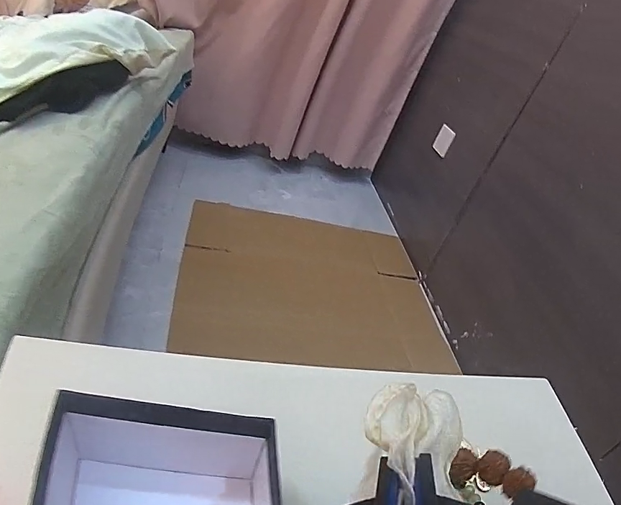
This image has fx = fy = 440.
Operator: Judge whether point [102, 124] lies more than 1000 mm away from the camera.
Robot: no
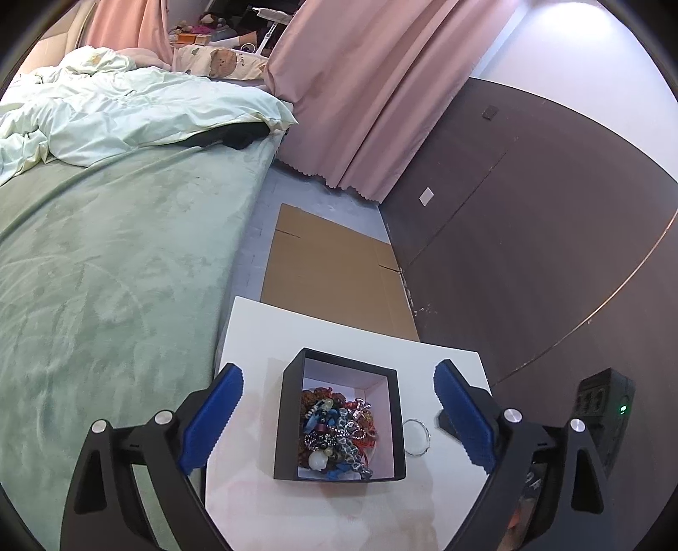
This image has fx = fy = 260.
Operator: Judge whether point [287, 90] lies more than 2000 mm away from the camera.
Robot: no
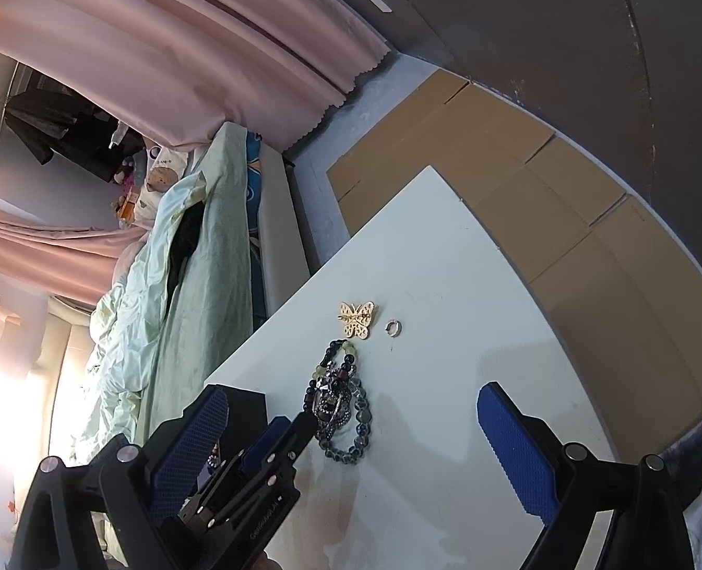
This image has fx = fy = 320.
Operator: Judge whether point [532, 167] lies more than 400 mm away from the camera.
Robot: yes
